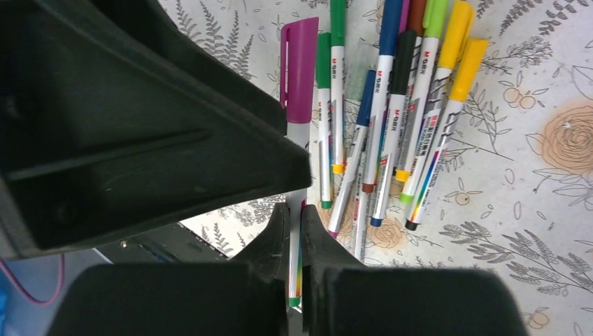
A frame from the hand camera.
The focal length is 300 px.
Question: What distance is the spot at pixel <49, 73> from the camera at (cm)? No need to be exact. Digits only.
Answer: 8

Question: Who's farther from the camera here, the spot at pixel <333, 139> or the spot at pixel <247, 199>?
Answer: spot at pixel <333, 139>

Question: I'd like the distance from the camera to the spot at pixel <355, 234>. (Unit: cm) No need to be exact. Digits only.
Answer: 25

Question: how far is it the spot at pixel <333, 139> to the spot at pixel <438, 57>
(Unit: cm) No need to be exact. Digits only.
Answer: 9

